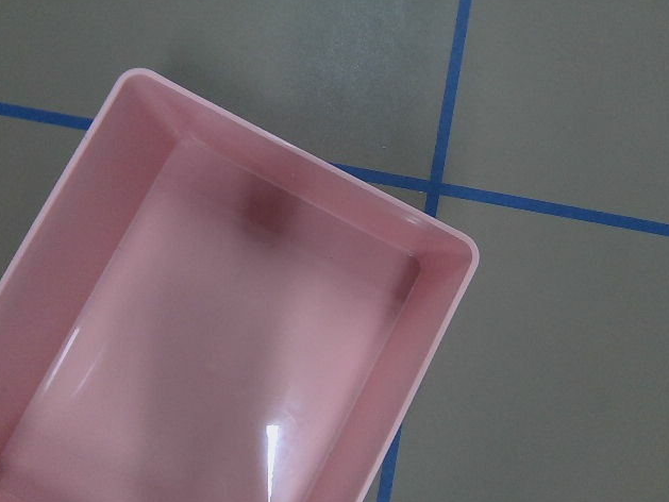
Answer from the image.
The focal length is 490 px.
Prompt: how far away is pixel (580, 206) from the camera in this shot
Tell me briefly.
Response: Maybe 15.9 inches.

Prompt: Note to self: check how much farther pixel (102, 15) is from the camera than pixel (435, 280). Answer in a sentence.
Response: My estimate is 2.2 inches.

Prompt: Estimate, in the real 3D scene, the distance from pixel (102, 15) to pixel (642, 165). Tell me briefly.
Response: Approximately 18.3 inches.

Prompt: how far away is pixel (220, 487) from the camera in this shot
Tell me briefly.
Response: Roughly 14.7 inches from the viewpoint.

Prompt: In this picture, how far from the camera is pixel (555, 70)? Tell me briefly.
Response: Estimated at 16.3 inches.

